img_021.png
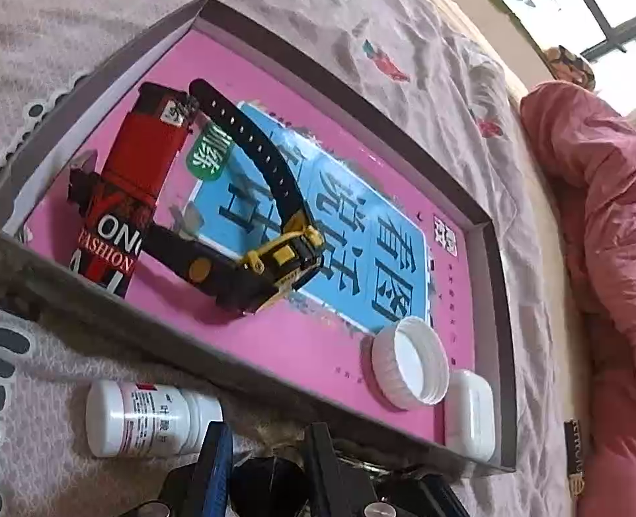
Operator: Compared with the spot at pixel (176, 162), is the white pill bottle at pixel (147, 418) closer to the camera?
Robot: Yes.
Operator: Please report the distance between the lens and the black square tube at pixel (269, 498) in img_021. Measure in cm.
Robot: Close to 9.7 centimeters.
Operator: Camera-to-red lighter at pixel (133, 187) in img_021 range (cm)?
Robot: I'd say 12.5 centimeters.
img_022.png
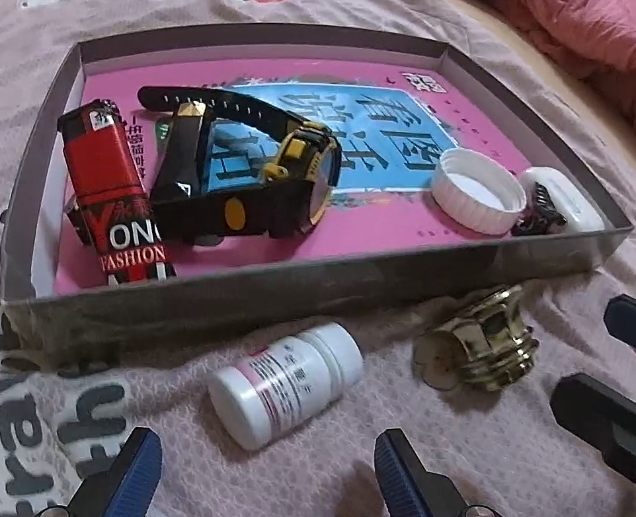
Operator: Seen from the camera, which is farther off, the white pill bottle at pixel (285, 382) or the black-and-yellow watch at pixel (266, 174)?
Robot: That's the black-and-yellow watch.
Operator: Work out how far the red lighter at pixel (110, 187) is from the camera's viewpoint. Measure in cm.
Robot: The depth is 12.1 centimeters.
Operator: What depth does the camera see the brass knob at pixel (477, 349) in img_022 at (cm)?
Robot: I'd say 14.8 centimeters.
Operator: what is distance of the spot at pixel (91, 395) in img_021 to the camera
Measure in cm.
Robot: Estimated at 11.7 centimeters.
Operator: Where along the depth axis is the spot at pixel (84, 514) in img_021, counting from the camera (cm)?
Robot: 10.2 centimeters from the camera.
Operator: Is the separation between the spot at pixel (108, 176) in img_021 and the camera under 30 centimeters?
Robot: Yes.
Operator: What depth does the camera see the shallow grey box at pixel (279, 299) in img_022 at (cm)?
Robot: The depth is 13.0 centimeters.
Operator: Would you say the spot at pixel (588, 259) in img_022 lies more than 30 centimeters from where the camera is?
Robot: No.
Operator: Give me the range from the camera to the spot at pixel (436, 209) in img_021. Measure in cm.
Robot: 35.1 centimeters or so.
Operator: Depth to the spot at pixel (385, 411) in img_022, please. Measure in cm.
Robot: I'd estimate 14.1 centimeters.
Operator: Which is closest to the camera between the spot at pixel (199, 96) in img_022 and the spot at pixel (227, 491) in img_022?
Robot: It looks like the spot at pixel (227, 491) in img_022 is nearer.
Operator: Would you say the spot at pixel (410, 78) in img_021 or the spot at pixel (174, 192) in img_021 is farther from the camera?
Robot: That would be the spot at pixel (410, 78) in img_021.
